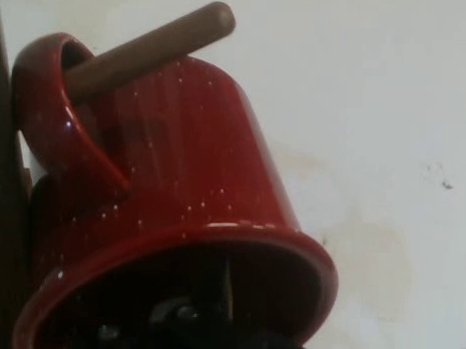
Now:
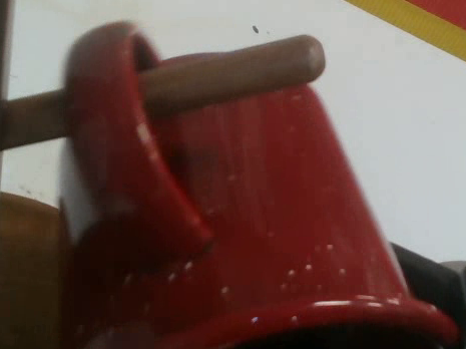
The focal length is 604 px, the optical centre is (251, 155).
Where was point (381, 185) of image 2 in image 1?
[351, 104]
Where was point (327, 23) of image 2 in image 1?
out of view
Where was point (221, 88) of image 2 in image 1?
[169, 54]
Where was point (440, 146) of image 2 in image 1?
[402, 60]
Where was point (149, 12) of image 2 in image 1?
out of view
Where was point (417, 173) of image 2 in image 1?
[383, 89]
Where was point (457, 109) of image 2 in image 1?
[415, 23]
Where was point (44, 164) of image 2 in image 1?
hidden
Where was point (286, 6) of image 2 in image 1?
out of view
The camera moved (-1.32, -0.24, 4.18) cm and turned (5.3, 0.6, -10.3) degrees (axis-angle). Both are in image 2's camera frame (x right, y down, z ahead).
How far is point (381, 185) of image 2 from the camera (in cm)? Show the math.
Match in image 1: (351, 104)
Lens distortion: small
Without the rotation = (351, 104) rotated by (-5.3, -0.6, 10.3) degrees = (347, 178)
Disparity in x = 347 - 381 = -34 px
Pixels from centre = 347 - 251 = 96 px
Depth = (focal length × move right - pixels from centre × move ahead) / disparity = (604 × (-1.32) - 96 × 4.18) / (-34) = (-797.28 - 401.28) / (-34) = -1198.56 / (-34) = 35.3 cm
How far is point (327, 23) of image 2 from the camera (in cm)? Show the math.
Match in image 1: out of view, so can't triangulate
Estimated depth ≈ 44.9 cm
